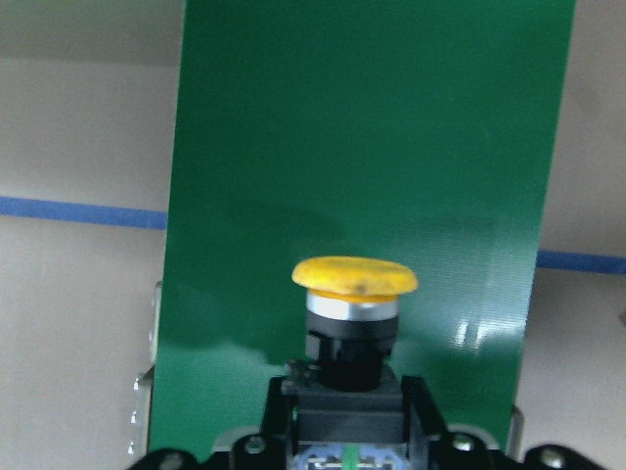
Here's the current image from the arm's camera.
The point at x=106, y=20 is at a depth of 0.238 metres.
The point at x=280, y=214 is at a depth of 0.178 metres.
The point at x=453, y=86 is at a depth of 0.175 metres.
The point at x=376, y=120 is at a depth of 0.176 metres.
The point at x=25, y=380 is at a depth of 0.254 metres.
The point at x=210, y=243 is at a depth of 0.178 metres.
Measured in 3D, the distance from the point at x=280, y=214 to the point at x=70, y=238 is 0.140 metres.
